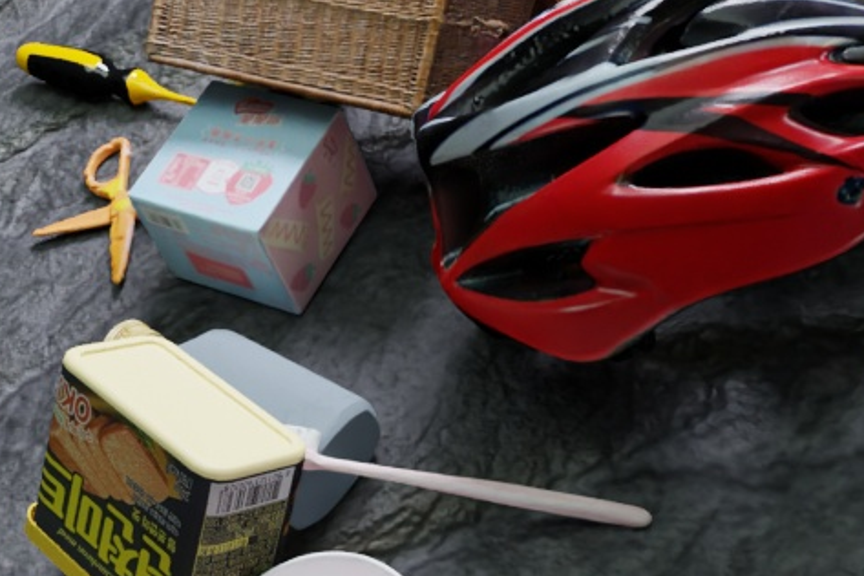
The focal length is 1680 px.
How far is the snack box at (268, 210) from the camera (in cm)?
94.8
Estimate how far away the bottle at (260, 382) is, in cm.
87.5
